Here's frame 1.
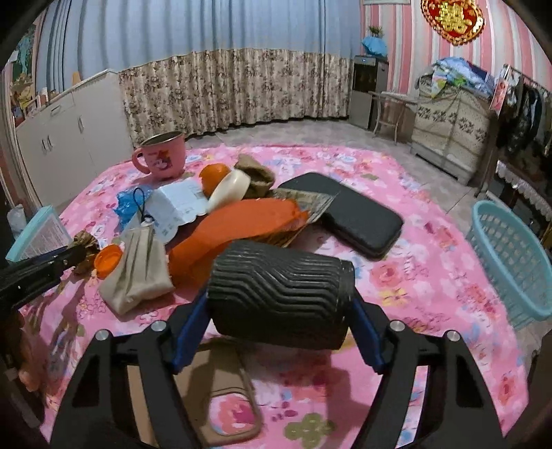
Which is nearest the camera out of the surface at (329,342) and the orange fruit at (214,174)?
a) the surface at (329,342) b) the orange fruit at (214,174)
a
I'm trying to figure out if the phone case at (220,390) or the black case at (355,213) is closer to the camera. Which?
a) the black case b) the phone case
b
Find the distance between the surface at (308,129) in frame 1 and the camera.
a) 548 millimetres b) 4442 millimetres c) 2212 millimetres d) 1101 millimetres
c
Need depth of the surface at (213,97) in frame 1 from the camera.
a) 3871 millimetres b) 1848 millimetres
b
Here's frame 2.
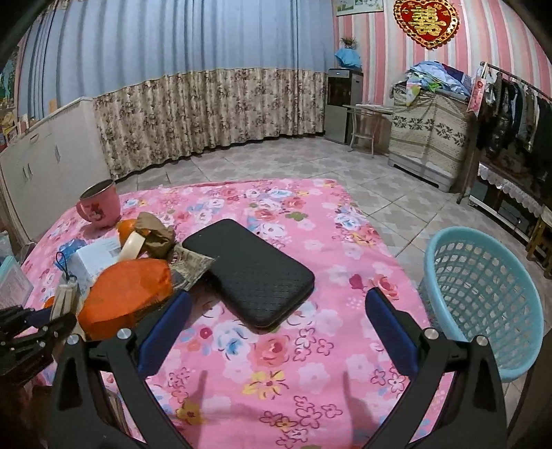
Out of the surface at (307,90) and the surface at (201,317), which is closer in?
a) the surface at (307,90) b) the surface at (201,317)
b
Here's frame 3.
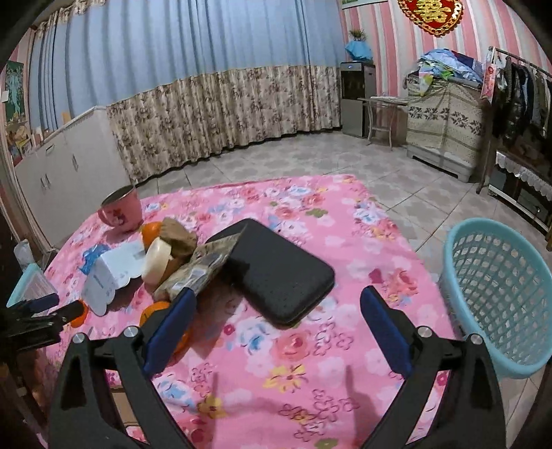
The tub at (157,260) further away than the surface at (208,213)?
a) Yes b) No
b
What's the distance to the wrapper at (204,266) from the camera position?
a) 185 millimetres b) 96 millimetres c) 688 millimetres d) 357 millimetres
a
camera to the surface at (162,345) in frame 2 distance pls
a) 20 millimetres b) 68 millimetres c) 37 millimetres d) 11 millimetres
b
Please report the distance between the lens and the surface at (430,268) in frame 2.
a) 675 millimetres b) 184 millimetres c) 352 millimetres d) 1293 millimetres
b
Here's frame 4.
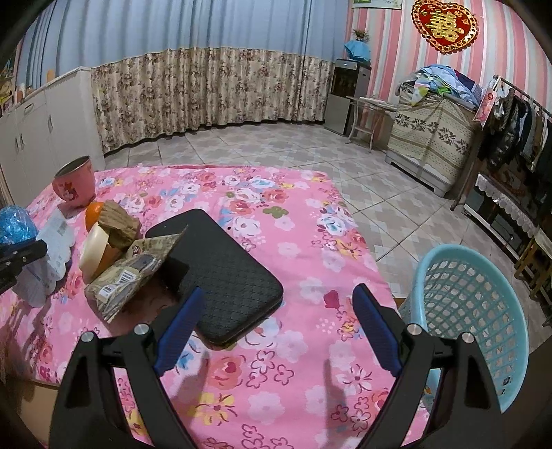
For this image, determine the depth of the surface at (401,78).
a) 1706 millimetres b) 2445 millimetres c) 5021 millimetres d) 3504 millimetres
a
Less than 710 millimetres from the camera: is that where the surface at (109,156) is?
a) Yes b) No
b
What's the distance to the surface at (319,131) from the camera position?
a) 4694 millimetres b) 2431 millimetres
b
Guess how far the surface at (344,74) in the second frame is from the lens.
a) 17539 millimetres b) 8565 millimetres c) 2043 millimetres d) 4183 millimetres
c
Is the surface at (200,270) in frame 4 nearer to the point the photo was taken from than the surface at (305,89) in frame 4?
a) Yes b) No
a
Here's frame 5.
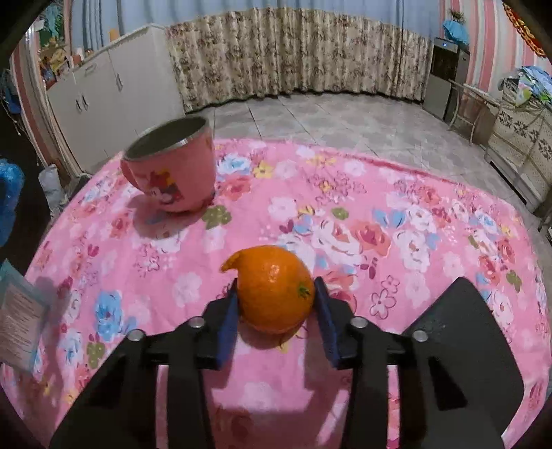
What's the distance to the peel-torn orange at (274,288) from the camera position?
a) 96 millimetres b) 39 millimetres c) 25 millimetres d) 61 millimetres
a
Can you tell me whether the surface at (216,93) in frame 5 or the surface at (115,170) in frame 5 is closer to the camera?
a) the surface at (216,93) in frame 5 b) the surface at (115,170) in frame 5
b
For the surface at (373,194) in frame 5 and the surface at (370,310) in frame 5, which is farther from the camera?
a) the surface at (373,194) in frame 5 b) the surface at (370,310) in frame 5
a
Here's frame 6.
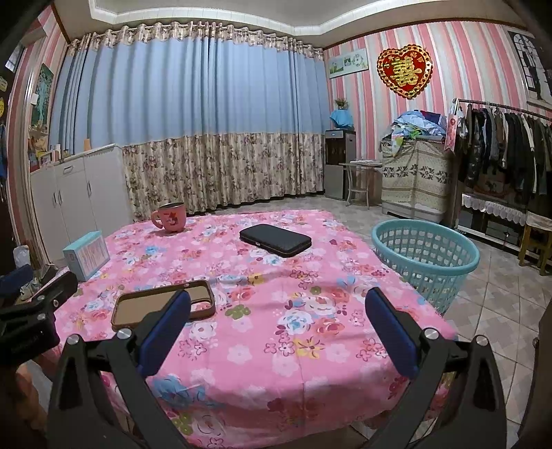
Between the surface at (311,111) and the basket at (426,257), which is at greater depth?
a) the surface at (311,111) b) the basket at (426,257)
a
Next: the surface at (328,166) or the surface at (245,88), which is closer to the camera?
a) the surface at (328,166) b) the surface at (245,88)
b
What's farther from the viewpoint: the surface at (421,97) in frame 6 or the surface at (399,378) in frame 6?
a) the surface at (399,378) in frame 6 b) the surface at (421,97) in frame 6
b
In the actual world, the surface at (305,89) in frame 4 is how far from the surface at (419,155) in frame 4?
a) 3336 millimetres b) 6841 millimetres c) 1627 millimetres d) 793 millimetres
c
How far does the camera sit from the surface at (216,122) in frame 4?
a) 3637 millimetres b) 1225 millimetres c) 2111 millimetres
c
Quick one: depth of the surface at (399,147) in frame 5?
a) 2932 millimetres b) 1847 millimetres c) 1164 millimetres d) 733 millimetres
c
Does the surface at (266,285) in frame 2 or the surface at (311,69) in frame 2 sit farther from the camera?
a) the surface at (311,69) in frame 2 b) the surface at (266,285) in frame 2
a
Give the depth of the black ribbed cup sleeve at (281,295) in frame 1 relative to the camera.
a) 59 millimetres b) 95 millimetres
b
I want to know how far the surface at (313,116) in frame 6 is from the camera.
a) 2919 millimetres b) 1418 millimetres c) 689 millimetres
a
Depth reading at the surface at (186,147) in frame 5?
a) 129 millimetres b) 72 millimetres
a
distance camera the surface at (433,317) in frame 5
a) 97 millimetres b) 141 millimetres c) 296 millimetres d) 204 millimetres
a
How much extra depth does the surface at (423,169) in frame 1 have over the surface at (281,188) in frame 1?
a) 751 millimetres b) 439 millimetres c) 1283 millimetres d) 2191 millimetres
c
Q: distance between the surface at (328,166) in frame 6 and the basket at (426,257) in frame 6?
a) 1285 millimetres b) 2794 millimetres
b
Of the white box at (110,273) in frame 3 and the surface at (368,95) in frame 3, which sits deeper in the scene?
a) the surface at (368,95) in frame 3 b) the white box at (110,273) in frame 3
a
